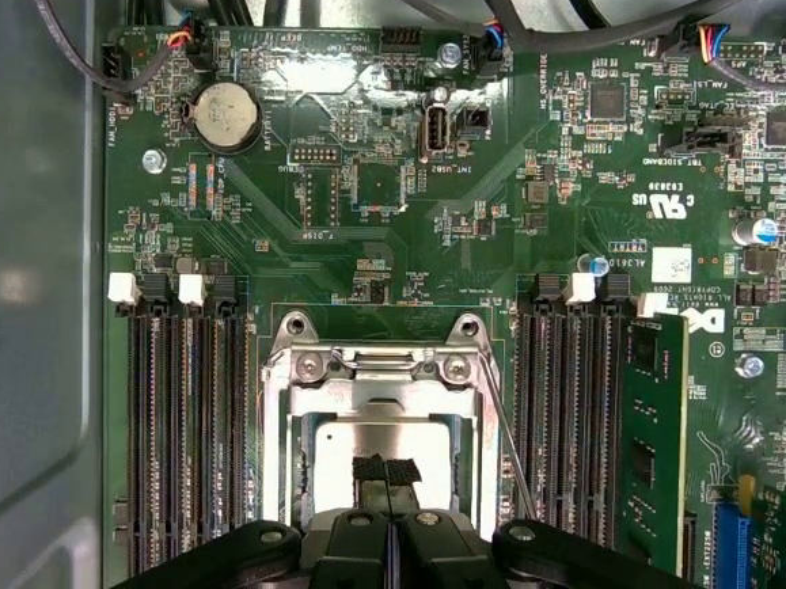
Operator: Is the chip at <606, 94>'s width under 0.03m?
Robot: yes
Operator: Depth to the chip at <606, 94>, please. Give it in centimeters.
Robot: 17.3cm
